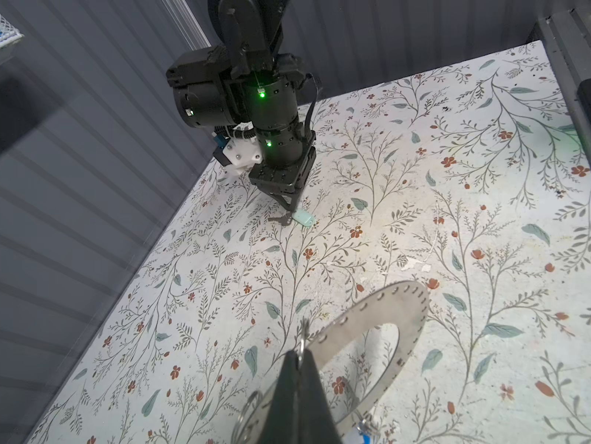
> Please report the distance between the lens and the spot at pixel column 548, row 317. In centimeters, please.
approximately 21.8 centimeters
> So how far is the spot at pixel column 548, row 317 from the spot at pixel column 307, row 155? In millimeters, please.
approximately 289 millimeters
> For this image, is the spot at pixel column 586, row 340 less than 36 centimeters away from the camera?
yes
